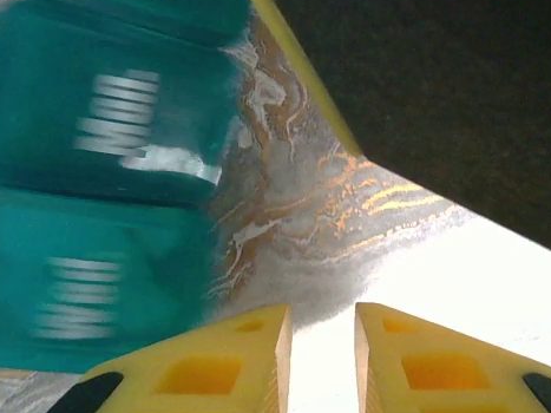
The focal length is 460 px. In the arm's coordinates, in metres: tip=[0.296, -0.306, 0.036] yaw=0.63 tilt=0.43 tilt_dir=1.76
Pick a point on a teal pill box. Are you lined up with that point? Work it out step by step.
Teal pill box: pixel (89, 117)
Spot straight below the gripper: (308, 293)
Gap right in the image ≈ -0.047 m
Gap up in the image ≈ 0.043 m
Image right, in the arm's axes = (cos(yaw), sin(yaw)) = (cos(0.63), sin(0.63)) = (0.808, 0.589)
Image up, in the arm's axes = (-sin(yaw), cos(yaw)) = (-0.589, 0.808)
Move = gap right × image right + gap up × image up = -0.047 × (0.808, 0.589) + 0.043 × (-0.589, 0.808) = (-0.063, 0.007) m
Target = tip + move = (0.296, -0.306) + (-0.063, 0.007) = (0.233, -0.299) m
Distance to move = √((-0.063)² + 0.007²) = 0.063 m
Lined up (within 0.02 m)? 0.063 ≥ 0.02, so no
